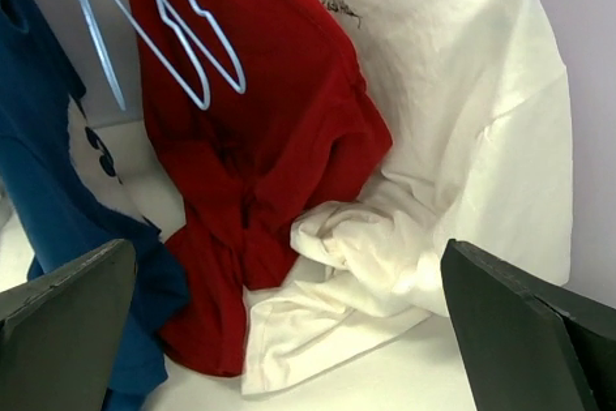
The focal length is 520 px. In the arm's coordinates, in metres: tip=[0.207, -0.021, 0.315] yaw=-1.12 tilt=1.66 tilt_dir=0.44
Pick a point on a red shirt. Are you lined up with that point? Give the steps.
Red shirt: at (285, 148)
Going straight down, the gripper lands: below the image
Offset right in the image ≈ -0.016 m
Offset up in the image ≈ 0.259 m
Image right, in the arm's axes = (cos(yaw), sin(yaw)) = (cos(-1.12), sin(-1.12)) = (0.436, -0.900)
Image up, in the arm's axes = (-sin(yaw), cos(yaw)) = (0.900, 0.436)
Move = offset right * image right + offset up * image up = -0.016 * (0.436, -0.900) + 0.259 * (0.900, 0.436) = (0.226, 0.127) m
Goal = tip + move = (0.207, -0.021) + (0.226, 0.127) = (0.433, 0.106) m
Distance to move = sqrt(0.226^2 + 0.127^2) = 0.259 m
Lined up (within 0.02 m)? 0.259 >= 0.02, so no
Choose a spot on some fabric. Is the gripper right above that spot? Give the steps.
Fabric: at (444, 21)
Going straight down, the gripper lands: below the image
Offset right in the image ≈ 0.103 m
Offset up in the image ≈ 0.233 m
Image right, in the arm's axes = (cos(yaw), sin(yaw)) = (cos(-1.12), sin(-1.12)) = (0.436, -0.900)
Image up, in the arm's axes = (-sin(yaw), cos(yaw)) = (0.900, 0.436)
Move = offset right * image right + offset up * image up = 0.103 * (0.436, -0.900) + 0.233 * (0.900, 0.436) = (0.255, 0.009) m
Goal = tip + move = (0.207, -0.021) + (0.255, 0.009) = (0.462, -0.012) m
Distance to move = sqrt(0.255^2 + 0.009^2) = 0.255 m
Lined up (within 0.02 m)? 0.255 >= 0.02, so no
